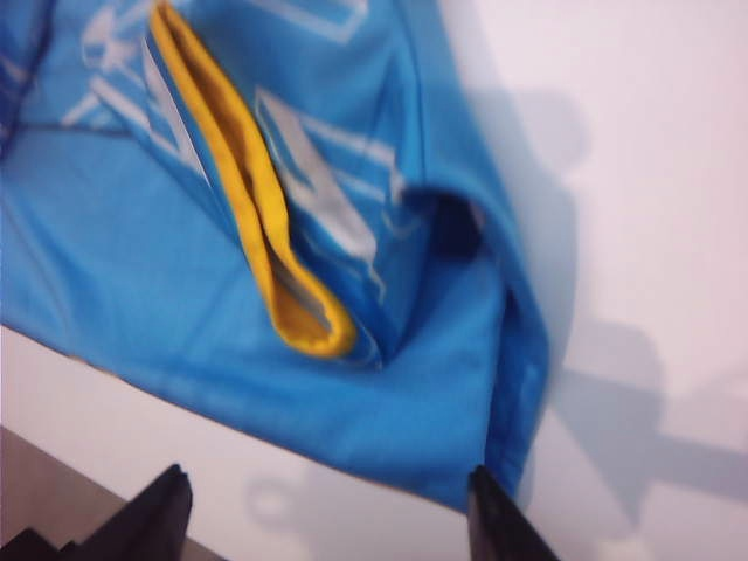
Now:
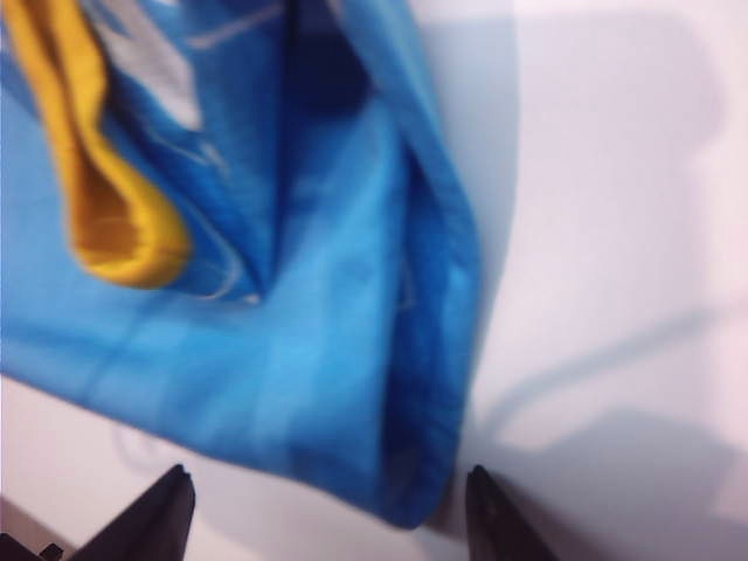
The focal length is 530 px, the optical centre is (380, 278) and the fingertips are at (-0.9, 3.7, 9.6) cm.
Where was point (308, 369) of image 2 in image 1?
[425, 418]
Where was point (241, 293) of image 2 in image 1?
[374, 363]
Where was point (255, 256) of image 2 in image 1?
[387, 340]
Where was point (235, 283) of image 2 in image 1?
[373, 357]
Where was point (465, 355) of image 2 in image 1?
[532, 421]
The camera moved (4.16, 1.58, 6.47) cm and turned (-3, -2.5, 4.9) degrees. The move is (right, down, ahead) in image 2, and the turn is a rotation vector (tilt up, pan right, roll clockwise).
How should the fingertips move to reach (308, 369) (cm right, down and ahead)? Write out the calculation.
In image 1: (425, 418)
Lens distortion: small
Corrected for the turn = (425, 418) rotated by (3, 2.5, -4.9) degrees = (458, 384)
Disparity in x = 458 − 308 = 150 px
Pixels from centre = 458 − 380 = 78 px
Depth = (focal length × move right − pixels from centre × move ahead) / disparity = (530 × 4.16 − 78 × 6.47) / 150 = (2204.8 − 504.66) / 150 = 1700.14 / 150 = 11.3 cm
Right of the camera = (x − centre x) × depth / focal length = (308 − 380) × 11.3 / 530 = -1.5 cm
Down from the camera = (y − centre y) × depth / focal length = (369 − 278) × 11.3 / 530 = 1.9 cm
Offset = (right, down, depth) − fingertips = (-1.5, 1.9, 11.3) − (-0.9, 3.7, 9.6) = (-0.6, -1.8, 1.7) cm
Between the fingers? no
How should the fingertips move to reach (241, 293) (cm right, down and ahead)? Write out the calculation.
In image 1: (374, 363)
Lens distortion: small
Corrected for the turn = (374, 363) rotated by (3, 2.5, -4.9) degrees = (403, 334)
Disparity in x = 403 − 241 = 162 px
Pixels from centre = 403 − 380 = 23 px
Depth = (focal length × move right − pixels from centre × move ahead) / disparity = (530 × 4.16 − 23 × 6.47) / 162 = (2204.8 − 148.81) / 162 = 2055.99 / 162 = 12.7 cm
Right of the camera = (x − centre x) × depth / focal length = (241 − 380) × 12.7 / 530 = -3.3 cm
Down from the camera = (y − centre y) × depth / focal length = (293 − 278) × 12.7 / 530 = 0.4 cm
Offset = (right, down, depth) − fingertips = (-3.3, 0.4, 12.7) − (-0.9, 3.7, 9.6) = (-2.4, -3.3, 3.1) cm
Between the fingers? no
